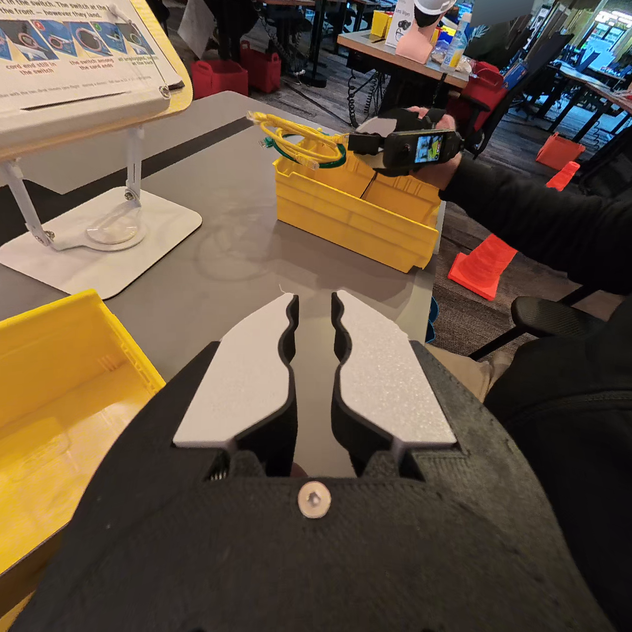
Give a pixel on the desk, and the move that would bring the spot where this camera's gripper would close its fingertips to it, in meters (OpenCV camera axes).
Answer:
[212,191], offset (-0.202, -0.233, 0.373)

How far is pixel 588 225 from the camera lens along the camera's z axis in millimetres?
387

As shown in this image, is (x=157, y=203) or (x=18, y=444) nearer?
(x=18, y=444)

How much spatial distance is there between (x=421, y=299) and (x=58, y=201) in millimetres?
608

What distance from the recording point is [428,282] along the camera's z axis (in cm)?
48.3

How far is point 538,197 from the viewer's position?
40.5 centimetres

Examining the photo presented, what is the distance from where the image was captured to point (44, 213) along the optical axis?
0.398 metres

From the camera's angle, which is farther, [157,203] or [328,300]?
[157,203]

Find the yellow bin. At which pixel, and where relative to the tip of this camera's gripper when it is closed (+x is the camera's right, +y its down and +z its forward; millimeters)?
(356, 212), offset (65, -157, 285)

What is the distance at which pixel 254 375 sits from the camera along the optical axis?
80mm

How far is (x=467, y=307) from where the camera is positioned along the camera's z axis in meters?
1.536

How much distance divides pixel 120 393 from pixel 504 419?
0.420 meters

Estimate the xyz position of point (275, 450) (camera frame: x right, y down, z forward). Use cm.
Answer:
(-1.1, 3.8, 7.5)

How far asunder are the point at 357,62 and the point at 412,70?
0.372 meters

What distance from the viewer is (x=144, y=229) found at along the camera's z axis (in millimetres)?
410

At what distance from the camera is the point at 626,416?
214 millimetres

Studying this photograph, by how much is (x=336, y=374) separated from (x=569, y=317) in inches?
19.05

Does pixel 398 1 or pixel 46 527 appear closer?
pixel 46 527

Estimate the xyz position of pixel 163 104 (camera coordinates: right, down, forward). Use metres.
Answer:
(-0.184, -0.256, 0.321)
